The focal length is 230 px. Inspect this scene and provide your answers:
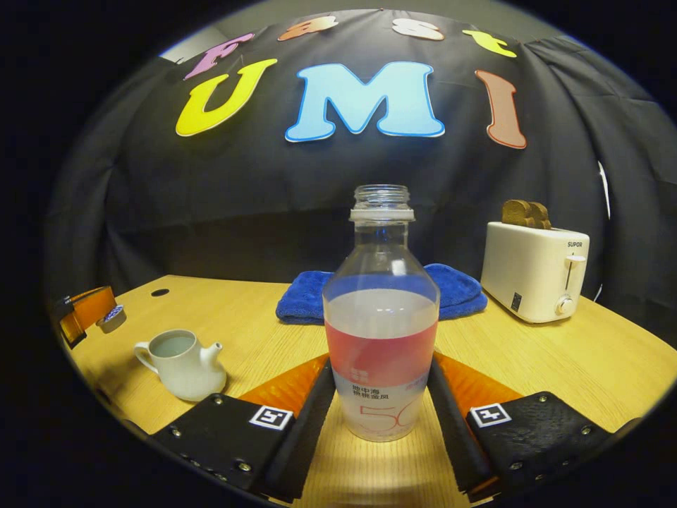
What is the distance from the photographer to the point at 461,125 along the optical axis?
1.269ft

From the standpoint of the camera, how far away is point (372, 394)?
9.0 centimetres

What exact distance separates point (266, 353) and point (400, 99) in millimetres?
608

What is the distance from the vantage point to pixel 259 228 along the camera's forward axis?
0.482m

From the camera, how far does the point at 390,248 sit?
0.097 m

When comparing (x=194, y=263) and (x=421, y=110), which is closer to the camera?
(x=421, y=110)

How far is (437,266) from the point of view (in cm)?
44.2

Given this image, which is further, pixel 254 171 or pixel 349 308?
pixel 254 171

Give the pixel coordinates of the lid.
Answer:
(113, 317)

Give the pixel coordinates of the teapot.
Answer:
[180, 363]

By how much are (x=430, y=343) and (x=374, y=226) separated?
68 mm

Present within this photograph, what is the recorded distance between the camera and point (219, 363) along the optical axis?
0.183 m

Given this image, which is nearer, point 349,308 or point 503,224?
point 349,308

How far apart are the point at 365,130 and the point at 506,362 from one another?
524mm

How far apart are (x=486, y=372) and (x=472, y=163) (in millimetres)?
480

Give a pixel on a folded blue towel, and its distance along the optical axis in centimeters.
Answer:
(307, 296), 35.4 centimeters

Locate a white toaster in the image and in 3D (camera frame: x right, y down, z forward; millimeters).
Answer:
(536, 279), at (272, 39, 218)

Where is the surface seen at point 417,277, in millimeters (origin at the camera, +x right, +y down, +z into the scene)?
(34, 12, 93)

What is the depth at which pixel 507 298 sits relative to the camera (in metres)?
0.289

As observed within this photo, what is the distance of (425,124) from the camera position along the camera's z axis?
1.300 feet

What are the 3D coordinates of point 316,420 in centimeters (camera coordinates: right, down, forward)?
(-1.5, 8.9, 7.9)
